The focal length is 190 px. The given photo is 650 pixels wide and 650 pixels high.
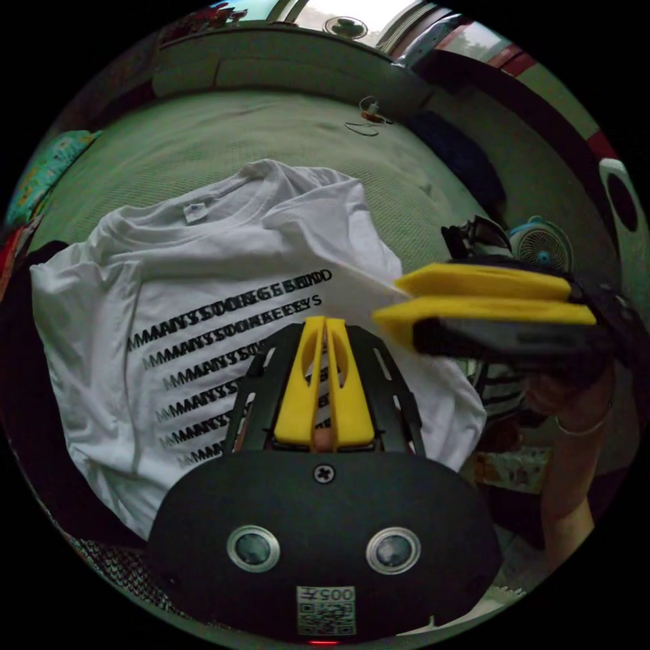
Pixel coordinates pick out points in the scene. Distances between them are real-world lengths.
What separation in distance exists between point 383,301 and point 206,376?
0.268m

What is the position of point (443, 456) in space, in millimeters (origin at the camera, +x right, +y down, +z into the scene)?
(209, 232, 264)

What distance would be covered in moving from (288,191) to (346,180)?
0.144 m

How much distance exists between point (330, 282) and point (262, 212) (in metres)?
0.155

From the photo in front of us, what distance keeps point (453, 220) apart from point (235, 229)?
64.3cm

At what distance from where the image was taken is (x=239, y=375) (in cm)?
20.8

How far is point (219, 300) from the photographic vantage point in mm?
215

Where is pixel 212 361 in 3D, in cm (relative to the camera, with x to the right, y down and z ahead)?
(-13.7, 3.7, 19.8)

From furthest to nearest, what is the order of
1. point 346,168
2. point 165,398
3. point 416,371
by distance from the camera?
point 346,168 → point 416,371 → point 165,398

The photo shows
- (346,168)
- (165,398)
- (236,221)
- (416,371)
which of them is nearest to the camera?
(165,398)

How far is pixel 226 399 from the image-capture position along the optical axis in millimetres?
198

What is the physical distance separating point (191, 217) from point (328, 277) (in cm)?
23.0

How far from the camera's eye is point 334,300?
0.880ft

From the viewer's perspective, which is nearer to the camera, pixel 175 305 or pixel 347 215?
pixel 175 305

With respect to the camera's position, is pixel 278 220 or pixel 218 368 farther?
pixel 278 220

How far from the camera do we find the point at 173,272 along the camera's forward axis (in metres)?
0.193

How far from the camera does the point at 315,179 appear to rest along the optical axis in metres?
0.299

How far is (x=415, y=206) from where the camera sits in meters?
0.419

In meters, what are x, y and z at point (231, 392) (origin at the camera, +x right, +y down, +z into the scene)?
(-0.116, 0.074, 0.202)

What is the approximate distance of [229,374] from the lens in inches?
8.04

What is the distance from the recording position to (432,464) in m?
0.047

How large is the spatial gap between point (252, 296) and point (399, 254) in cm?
27.1
